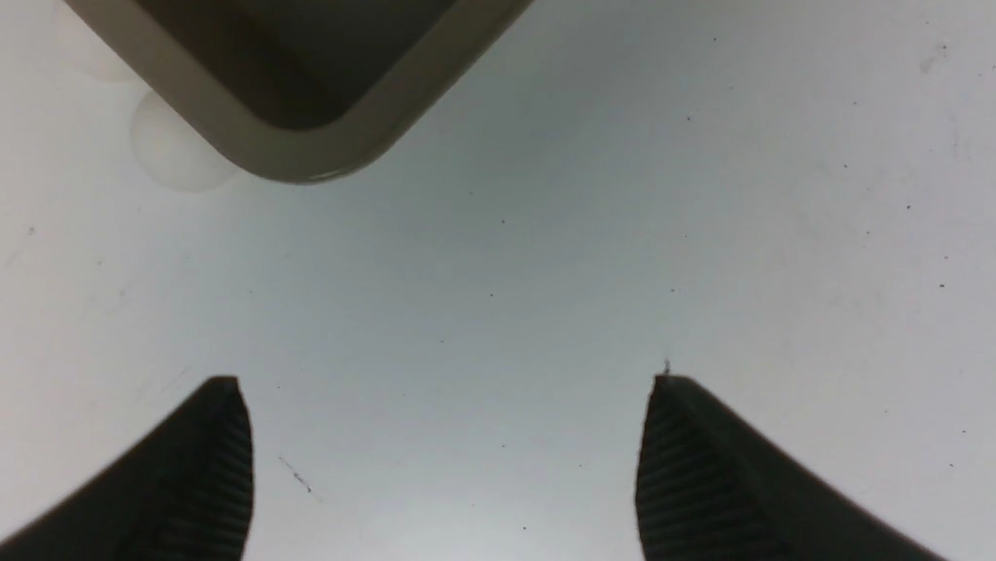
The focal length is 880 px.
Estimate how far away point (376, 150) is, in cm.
23.4
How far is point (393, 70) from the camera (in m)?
0.235
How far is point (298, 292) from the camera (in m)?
0.322
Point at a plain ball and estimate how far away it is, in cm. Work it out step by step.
Position in the image: (183, 163)
Endpoints: (134, 117), (210, 188)
Size in pixels = √((210 - 134)² + (188 - 117)²) = 104 px
Real size ≈ 4.0 cm
Depth = focal length × real size / size in pixels = 880 × 4.0 / 104 = 33.8 cm
